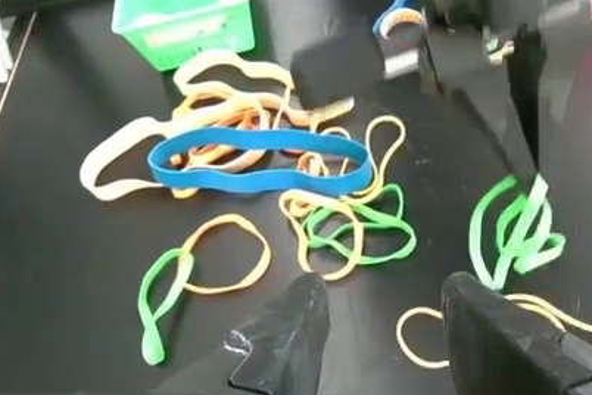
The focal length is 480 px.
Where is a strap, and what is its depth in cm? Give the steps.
Position in the image: (199, 179)
Edges: (259, 191), (261, 131)
Apparent span = √((261 − 259)² + (191 − 131)²) = 60 px
Real span ≈ 4.4 cm
Depth = focal length × real span / apparent span = 480 × 4.4 / 60 = 35.2 cm
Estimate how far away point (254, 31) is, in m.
0.442
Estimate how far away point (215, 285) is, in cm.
30.5
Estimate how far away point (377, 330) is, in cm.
27.5
